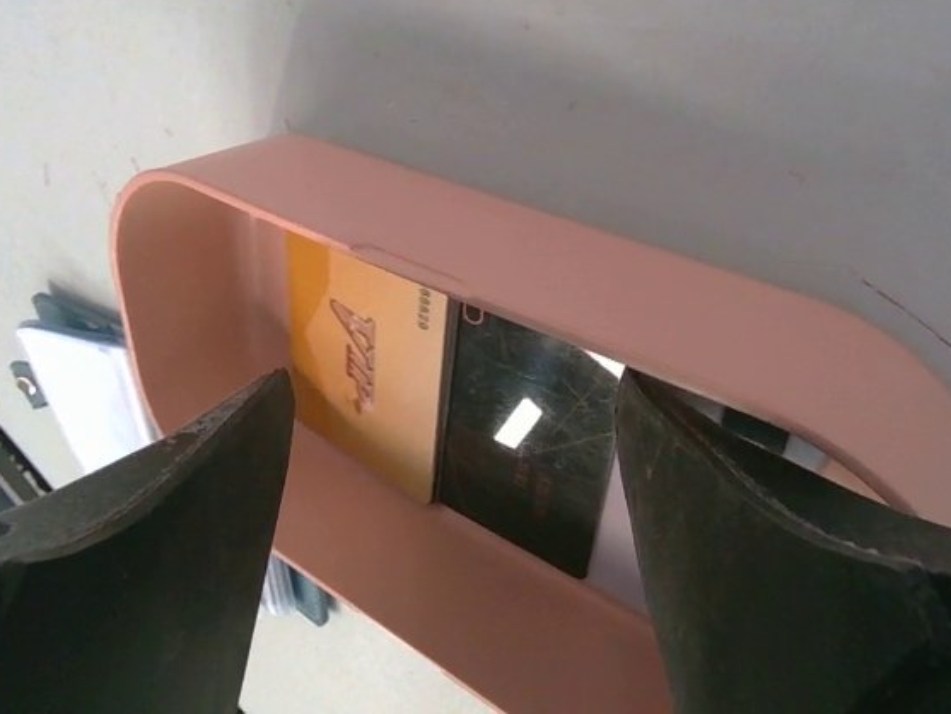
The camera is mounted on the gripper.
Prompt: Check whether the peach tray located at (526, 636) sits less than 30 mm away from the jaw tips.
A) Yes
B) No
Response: B) No

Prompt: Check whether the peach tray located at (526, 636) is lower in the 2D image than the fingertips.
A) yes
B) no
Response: A) yes

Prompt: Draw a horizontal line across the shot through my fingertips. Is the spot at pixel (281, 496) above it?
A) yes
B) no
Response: B) no

